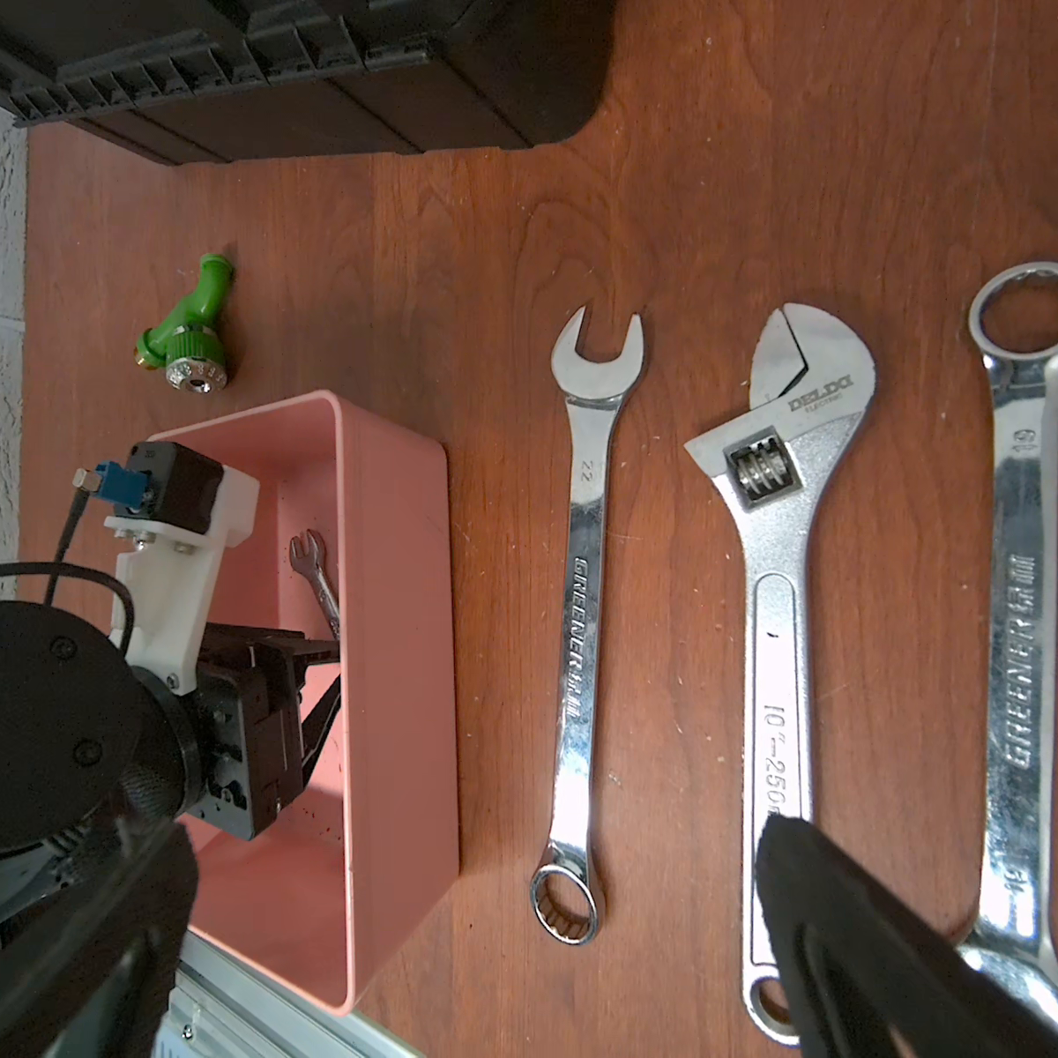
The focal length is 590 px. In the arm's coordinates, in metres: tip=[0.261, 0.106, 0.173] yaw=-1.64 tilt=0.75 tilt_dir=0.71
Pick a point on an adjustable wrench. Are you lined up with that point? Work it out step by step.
Adjustable wrench: pixel (768, 457)
Spot straight below the gripper: (718, 679)
Gap right in the picture ≈ 0.021 m
Gap up in the picture ≈ 0.078 m
Picture right, in the arm's axes = (cos(yaw), sin(yaw)) = (cos(-1.64), sin(-1.64)) = (-0.069, -0.998)
Picture up, in the arm's axes = (-sin(yaw), cos(yaw)) = (0.998, -0.069)
Move = gap right * picture right + gap up * picture up = 0.021 * (-0.069, -0.998) + 0.078 * (0.998, -0.069) = (0.076, -0.026) m
Goal = tip + move = (0.261, 0.106) + (0.076, -0.026) = (0.337, 0.080) m
Distance to move = sqrt(0.076^2 + (-0.026)^2) = 0.080 m
Lined up (within 0.02 m)? 0.080 >= 0.02, so no
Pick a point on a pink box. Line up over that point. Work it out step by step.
Pink box: pixel (316, 897)
Spot straight below the gripper: (718, 679)
Gap right in the picture ≈ -0.187 m
Gap up in the picture ≈ -0.118 m
Picture right, in the arm's axes = (cos(yaw), sin(yaw)) = (cos(-1.64), sin(-1.64)) = (-0.069, -0.998)
Picture up, in the arm's axes = (-sin(yaw), cos(yaw)) = (0.998, -0.069)
Move = gap right * picture right + gap up * picture up = -0.187 * (-0.069, -0.998) + (-0.118) * (0.998, -0.069) = (-0.105, 0.195) m
Goal = tip + move = (0.261, 0.106) + (-0.105, 0.195) = (0.156, 0.301) m
Distance to move = sqrt((-0.105)^2 + 0.195^2) = 0.221 m
Lined up already (within 0.02 m)? 0.221 >= 0.02, so no
